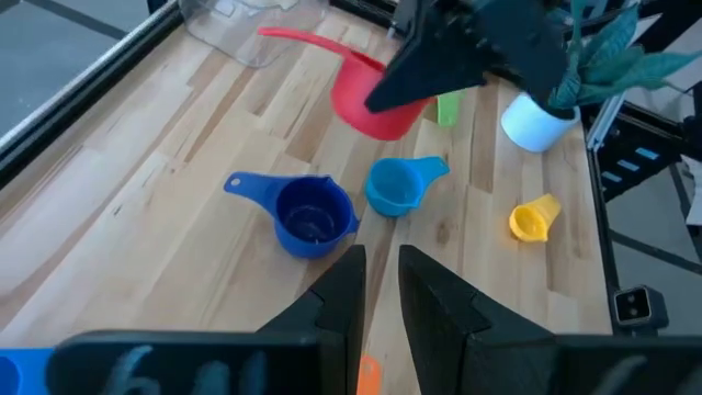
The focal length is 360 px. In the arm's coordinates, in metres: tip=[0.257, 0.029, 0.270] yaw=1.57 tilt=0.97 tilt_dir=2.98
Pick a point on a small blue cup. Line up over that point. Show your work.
Small blue cup: pixel (23, 361)
Spot straight below the gripper: (295, 383)
Error right in the picture ~ -0.214 m
Error up in the picture ~ 0.005 m
Picture right, in the arm's axes = (cos(yaw), sin(yaw)) = (cos(1.57), sin(1.57)) = (0.001, 1.000)
Picture up, in the arm's axes = (-sin(yaw), cos(yaw)) = (-1.000, 0.001)
Move = error right * picture right + error up * picture up = -0.214 * (0.001, 1.000) + 0.005 * (-1.000, 0.001) = (-0.005, -0.214) m
Target = tip + move = (0.257, 0.029) + (-0.005, -0.214) = (0.252, -0.185) m
Length of the move = sqrt((-0.005)**2 + (-0.214)**2) = 0.214 m
Lined up already (within 0.02 m)? 0.214 >= 0.02, so no
